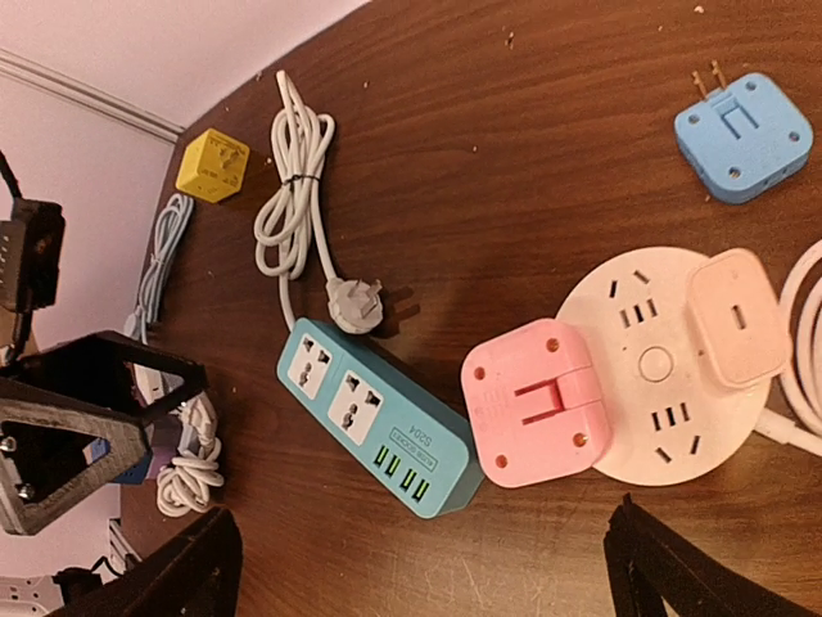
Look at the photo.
Q: Fingers open to 9.6 cm. Is the teal power strip at (406,437) too wide for them? Format: JSON
A: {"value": false}
Q: How must the blue plug block at (746,138) translate in the camera frame (left/right, up/down, forward/back) to arrive where the pink block at (532,392) is? In centimetres, please. Round it. Count left and down and forward as positive. Format: JSON
A: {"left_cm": 11, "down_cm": 12, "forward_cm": 2}
Q: Is the teal power strip at (406,437) sitting left or right of the blue plug block at (746,138) in the photo? Format: JSON
A: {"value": "left"}
Q: To get to the blue plug block at (746,138), what vertical direction in the photo does the teal power strip at (406,437) need to move in? Format: JSON
A: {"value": "up"}
